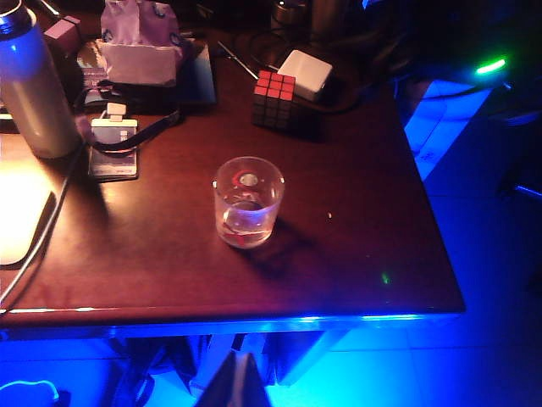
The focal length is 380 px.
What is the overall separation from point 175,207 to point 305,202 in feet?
0.582

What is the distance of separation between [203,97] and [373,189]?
1.006ft

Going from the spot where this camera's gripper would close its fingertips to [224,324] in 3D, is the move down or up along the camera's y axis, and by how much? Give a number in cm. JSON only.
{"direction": "down", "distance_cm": 10.1}

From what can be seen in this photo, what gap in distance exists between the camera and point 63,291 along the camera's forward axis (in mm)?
428

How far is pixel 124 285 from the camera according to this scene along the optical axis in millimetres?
441

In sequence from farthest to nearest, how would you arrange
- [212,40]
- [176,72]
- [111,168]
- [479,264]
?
[479,264]
[212,40]
[176,72]
[111,168]

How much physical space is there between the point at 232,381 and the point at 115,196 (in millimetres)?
469

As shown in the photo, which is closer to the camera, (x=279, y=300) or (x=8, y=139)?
(x=279, y=300)

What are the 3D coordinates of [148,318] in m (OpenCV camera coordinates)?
(-0.144, 0.126, 0.429)

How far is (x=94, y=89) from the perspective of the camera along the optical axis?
0.589 m

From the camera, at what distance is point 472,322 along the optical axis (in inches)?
51.87

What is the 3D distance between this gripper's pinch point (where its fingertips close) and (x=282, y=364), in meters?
1.034

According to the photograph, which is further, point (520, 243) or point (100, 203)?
point (520, 243)

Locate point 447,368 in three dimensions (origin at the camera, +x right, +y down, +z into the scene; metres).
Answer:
(0.535, 0.518, 1.222)

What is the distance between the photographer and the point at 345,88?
0.690 m

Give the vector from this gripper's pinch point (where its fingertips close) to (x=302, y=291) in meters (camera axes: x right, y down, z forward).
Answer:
(0.039, 0.068, 0.374)

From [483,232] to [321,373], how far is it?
872mm

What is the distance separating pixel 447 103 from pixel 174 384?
1001mm

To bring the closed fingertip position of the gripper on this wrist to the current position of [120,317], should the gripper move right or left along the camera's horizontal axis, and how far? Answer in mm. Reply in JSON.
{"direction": "left", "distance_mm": 164}

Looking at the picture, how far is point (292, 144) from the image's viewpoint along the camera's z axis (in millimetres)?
600

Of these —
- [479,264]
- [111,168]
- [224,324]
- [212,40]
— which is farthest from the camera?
[479,264]

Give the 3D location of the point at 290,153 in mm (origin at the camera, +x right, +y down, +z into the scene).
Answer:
(18, -79, 590)

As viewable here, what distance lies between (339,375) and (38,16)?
115.3 centimetres

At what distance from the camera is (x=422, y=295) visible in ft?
1.599

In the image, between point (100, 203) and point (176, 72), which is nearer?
point (100, 203)

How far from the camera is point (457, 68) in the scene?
413 mm

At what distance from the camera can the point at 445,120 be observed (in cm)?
77.0
